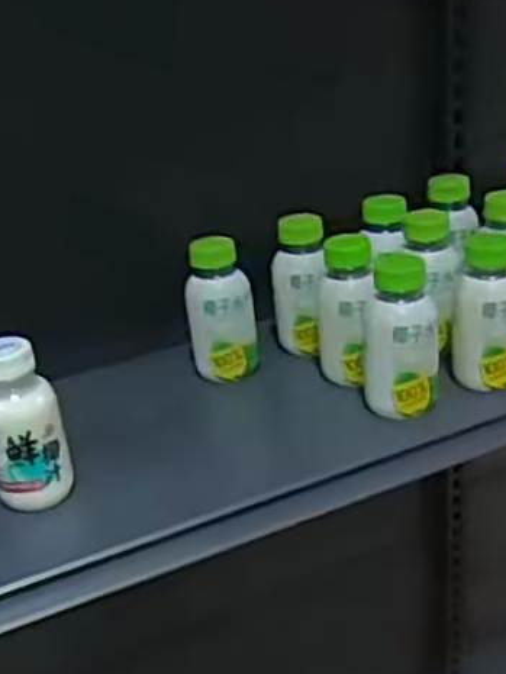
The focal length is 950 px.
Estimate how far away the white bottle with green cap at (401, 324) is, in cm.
76.3
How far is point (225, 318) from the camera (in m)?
0.83
